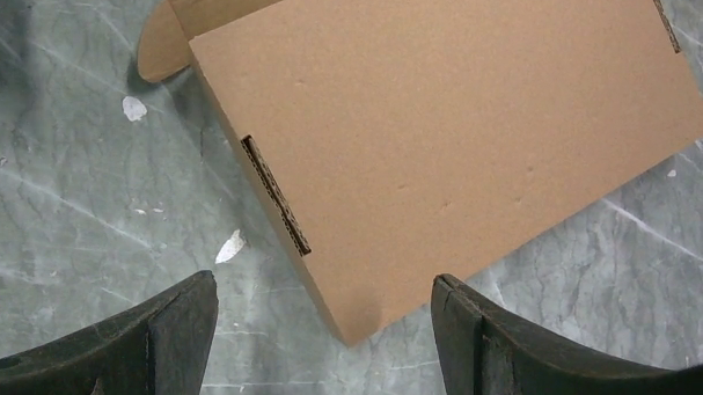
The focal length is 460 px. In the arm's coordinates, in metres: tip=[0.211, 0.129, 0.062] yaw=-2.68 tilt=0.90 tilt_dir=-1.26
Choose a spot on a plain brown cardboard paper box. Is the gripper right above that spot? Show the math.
Plain brown cardboard paper box: pixel (437, 103)
Going straight down, the gripper lands at: (320, 271)
Offset right in the picture ≈ 0.047 m
Offset up in the picture ≈ 0.067 m
Picture right, in the arm's axes = (cos(yaw), sin(yaw)) = (cos(-2.68), sin(-2.68)) = (-0.895, -0.445)
Picture up, in the arm's axes = (-sin(yaw), cos(yaw)) = (0.445, -0.895)
Move = offset right · picture right + offset up · picture up = 0.047 · (-0.895, -0.445) + 0.067 · (0.445, -0.895) = (-0.012, -0.081) m
Target = tip + move = (0.211, 0.129) + (-0.012, -0.081) = (0.199, 0.048) m
Distance to move = √((-0.012)² + (-0.081)²) = 0.082 m
Lined up (within 0.02 m)? 0.082 ≥ 0.02, so no
